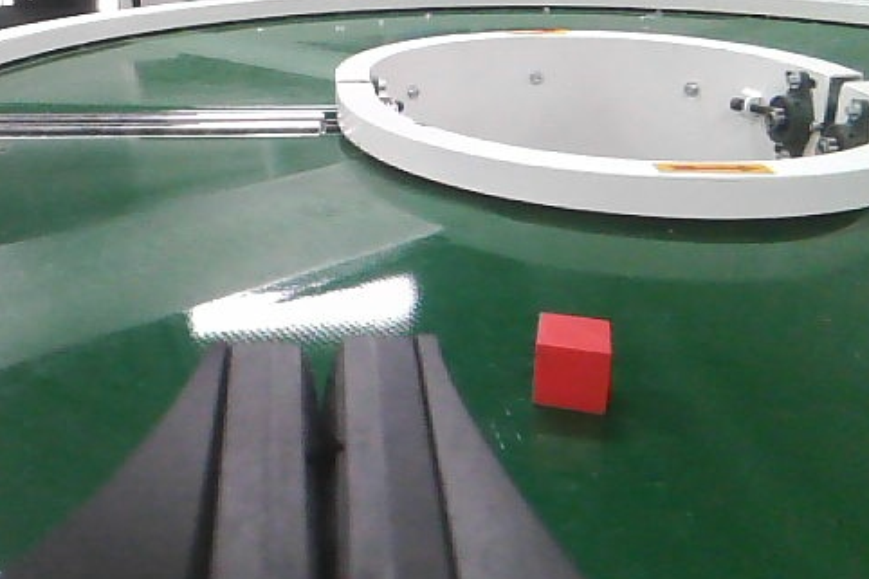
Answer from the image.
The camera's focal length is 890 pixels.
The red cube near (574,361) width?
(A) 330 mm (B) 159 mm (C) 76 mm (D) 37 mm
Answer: D
